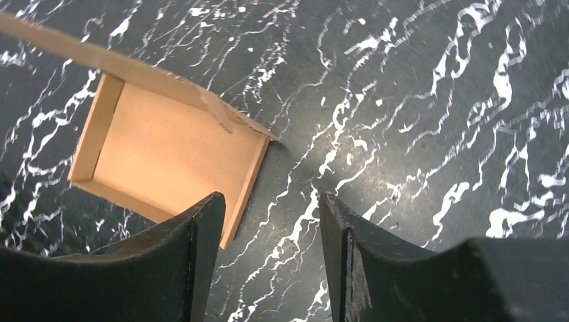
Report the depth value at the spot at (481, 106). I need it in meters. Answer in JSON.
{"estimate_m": 0.294}

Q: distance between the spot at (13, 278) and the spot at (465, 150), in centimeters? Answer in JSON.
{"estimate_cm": 34.1}

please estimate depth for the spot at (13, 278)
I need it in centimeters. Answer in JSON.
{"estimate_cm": 3.7}

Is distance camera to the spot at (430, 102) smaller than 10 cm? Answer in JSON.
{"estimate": false}

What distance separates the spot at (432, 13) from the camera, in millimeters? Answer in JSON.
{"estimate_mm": 302}

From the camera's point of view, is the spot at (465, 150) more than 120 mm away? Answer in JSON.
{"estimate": true}

